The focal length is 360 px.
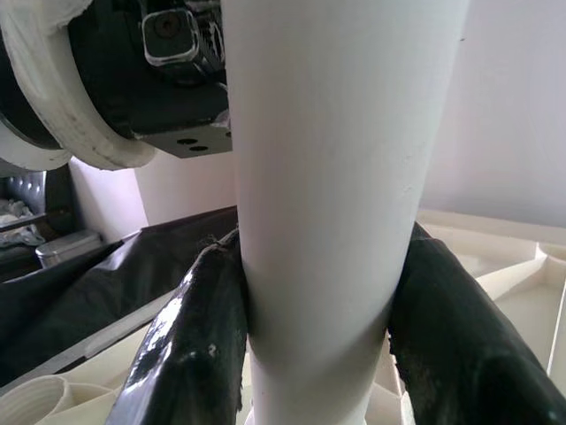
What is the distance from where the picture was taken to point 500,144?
1.461 feet

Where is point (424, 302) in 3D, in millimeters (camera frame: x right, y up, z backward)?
(26, -17, -64)

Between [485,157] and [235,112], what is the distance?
0.48 metres

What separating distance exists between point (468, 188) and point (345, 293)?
1.580 feet

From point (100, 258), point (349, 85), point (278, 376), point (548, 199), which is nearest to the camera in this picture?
point (349, 85)

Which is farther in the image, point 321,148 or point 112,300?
point 112,300

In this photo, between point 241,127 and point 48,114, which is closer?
point 241,127

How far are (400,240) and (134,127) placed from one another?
0.252ft

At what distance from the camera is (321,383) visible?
0.08 metres

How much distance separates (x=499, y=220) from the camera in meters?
0.46

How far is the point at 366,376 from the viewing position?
8.1cm

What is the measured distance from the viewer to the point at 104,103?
0.10 meters

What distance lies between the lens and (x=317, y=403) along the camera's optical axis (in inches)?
3.11

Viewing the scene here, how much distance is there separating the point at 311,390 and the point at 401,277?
0.03 meters

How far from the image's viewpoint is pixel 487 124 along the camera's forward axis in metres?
0.45

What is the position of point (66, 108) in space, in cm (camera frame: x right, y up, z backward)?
(-5.5, 2.5, -9.2)

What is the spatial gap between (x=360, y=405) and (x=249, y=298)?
0.04 metres

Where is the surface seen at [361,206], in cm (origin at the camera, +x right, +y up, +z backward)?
(1.3, 0.0, -5.8)

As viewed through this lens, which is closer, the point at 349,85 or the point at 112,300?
the point at 349,85

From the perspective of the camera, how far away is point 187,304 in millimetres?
62

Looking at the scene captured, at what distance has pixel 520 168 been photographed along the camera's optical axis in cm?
43.6

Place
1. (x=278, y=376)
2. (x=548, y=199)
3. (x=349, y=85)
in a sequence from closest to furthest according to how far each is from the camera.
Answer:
(x=349, y=85) → (x=278, y=376) → (x=548, y=199)

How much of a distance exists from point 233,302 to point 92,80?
0.234 ft
